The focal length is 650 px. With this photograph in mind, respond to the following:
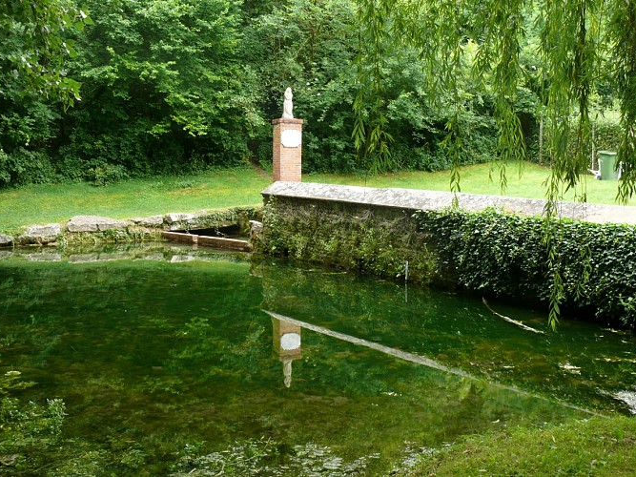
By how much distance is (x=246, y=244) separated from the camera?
54.8 ft

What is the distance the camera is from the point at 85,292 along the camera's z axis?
11292mm

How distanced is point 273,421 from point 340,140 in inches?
854

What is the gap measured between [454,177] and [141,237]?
14934 millimetres

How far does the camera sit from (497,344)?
8240 mm

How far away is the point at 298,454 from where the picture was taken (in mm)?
4932

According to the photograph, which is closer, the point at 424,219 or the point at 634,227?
the point at 634,227

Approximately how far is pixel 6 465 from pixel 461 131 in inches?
162

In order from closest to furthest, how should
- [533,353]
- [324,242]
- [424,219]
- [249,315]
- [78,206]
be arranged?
1. [533,353]
2. [249,315]
3. [424,219]
4. [324,242]
5. [78,206]

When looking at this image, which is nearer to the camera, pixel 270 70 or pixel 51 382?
pixel 51 382

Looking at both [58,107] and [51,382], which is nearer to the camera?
[51,382]

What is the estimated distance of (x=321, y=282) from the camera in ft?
41.0

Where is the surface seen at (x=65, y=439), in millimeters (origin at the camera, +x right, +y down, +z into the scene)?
(-2004, 1592, 5123)

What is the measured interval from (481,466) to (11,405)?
165 inches

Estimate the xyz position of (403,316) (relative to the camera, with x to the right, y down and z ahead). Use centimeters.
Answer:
(130, 118, 987)

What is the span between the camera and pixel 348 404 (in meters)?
6.07

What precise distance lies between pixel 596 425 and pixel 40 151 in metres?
23.2

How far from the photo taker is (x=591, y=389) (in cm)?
652

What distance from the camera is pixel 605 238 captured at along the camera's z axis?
905 cm

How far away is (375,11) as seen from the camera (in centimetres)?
479

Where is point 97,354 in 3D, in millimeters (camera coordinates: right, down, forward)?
(-2596, 1365, 7620)

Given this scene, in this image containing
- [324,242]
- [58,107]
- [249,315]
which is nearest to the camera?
[249,315]

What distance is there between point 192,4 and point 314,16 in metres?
4.80
